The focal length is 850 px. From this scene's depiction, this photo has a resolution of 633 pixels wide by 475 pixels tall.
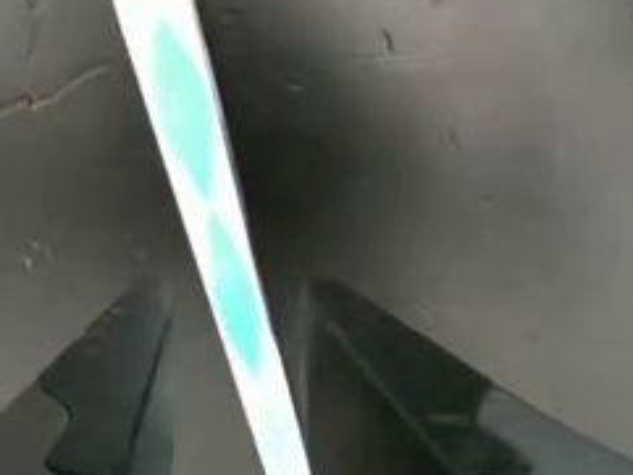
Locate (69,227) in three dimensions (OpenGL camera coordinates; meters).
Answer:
(-0.039, 0.002, -0.130)

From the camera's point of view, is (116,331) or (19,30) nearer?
(116,331)

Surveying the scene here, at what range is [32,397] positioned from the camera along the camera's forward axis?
7.0 centimetres

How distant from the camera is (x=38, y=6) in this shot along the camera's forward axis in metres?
0.120

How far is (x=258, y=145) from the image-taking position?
129 mm

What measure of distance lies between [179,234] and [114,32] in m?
0.032

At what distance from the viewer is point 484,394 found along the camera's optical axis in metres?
0.078

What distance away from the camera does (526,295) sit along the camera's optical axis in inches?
5.49

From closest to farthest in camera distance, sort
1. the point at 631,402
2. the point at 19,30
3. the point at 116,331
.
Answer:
1. the point at 116,331
2. the point at 19,30
3. the point at 631,402

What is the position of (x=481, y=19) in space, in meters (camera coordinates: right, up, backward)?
(0.023, 0.032, -0.128)

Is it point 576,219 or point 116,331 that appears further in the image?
point 576,219

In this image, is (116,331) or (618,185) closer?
(116,331)

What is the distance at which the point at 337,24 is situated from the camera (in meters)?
0.126

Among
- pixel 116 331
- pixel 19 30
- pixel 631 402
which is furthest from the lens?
pixel 631 402

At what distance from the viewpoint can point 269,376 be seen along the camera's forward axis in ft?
0.455

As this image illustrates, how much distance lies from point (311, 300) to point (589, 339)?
54 millimetres

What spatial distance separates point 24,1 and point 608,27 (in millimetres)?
85

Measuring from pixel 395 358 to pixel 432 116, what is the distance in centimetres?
5.5

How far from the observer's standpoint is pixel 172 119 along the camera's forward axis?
0.415 feet

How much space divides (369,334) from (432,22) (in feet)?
0.184

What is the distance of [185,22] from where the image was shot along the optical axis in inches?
4.84

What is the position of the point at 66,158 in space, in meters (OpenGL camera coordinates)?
(-0.038, 0.012, -0.127)

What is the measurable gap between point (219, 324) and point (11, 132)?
4.4 cm
